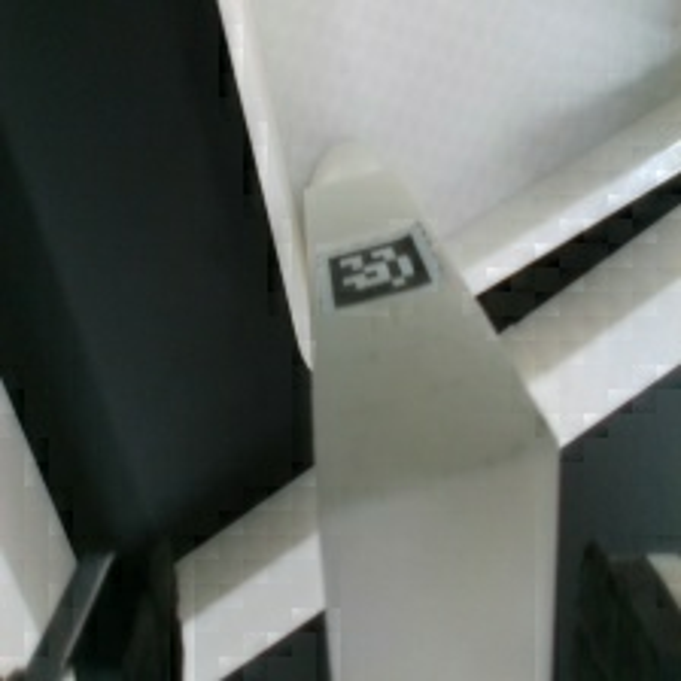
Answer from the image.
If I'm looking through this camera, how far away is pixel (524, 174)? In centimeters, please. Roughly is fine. 19
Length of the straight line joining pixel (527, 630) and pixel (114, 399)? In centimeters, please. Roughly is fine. 19
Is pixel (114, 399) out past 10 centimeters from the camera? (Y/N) Y
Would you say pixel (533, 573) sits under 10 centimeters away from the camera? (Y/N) Y
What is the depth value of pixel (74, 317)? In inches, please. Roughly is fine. 8
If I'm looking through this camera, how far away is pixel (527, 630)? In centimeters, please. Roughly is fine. 6
